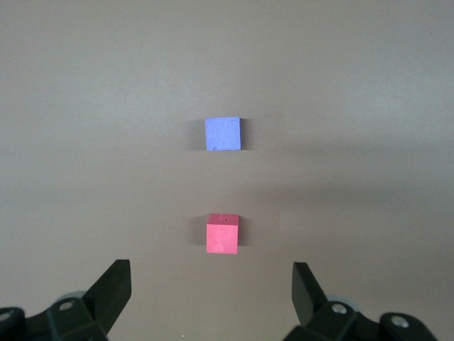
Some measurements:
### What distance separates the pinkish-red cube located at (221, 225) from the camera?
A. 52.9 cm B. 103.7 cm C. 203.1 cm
A. 52.9 cm

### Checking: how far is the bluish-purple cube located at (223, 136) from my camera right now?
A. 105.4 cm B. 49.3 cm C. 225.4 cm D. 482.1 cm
B. 49.3 cm

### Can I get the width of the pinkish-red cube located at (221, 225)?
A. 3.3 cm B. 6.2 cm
B. 6.2 cm

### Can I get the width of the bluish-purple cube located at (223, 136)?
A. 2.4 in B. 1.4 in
A. 2.4 in

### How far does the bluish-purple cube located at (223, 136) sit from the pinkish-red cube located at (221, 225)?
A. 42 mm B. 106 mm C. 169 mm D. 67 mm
C. 169 mm

